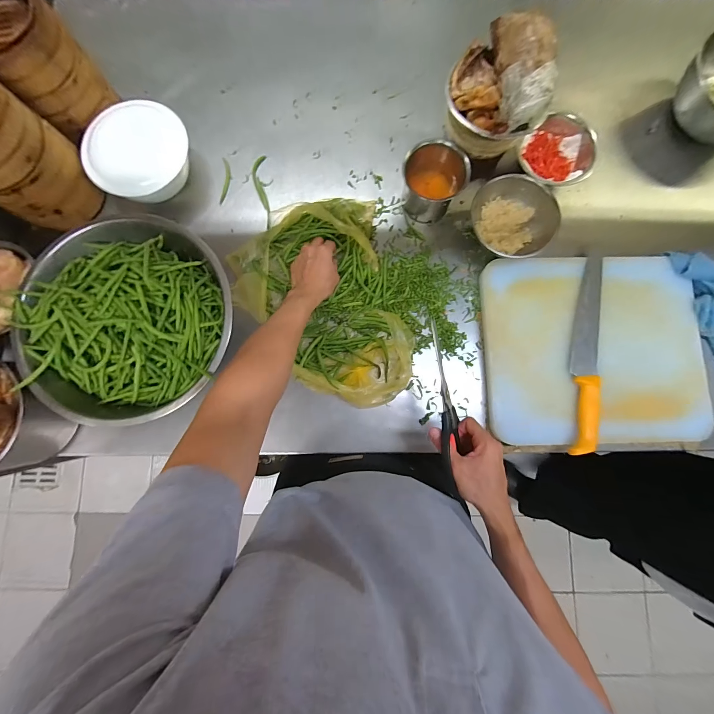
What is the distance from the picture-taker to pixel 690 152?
672 millimetres

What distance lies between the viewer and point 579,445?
1.740ft

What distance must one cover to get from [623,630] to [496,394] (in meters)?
1.51

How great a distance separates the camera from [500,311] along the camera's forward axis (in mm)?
575

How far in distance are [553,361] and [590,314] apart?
0.11 m

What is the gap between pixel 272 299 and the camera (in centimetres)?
61.9

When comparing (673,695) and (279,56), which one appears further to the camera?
(673,695)

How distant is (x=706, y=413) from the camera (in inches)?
22.02

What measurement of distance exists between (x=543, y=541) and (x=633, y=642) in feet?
1.58

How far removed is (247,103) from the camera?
26.18 inches

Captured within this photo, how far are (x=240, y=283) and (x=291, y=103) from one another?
0.41 metres

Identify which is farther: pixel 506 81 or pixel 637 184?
pixel 637 184

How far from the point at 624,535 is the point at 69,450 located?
1514 mm

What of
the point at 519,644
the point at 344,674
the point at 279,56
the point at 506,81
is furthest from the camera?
the point at 279,56

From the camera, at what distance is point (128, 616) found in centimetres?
17.8

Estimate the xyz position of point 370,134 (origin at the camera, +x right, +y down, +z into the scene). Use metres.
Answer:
(0.028, -0.469, 0.665)

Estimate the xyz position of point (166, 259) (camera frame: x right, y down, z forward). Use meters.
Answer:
(-0.333, -0.172, 0.553)

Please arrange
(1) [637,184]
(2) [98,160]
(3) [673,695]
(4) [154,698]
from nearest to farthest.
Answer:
(4) [154,698], (2) [98,160], (1) [637,184], (3) [673,695]

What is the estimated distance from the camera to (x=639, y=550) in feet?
3.21

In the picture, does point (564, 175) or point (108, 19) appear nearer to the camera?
point (564, 175)

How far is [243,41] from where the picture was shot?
2.345 feet

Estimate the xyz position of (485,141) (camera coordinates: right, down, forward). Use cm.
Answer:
(22.9, -38.4, 56.2)

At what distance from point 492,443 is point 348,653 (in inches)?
12.65
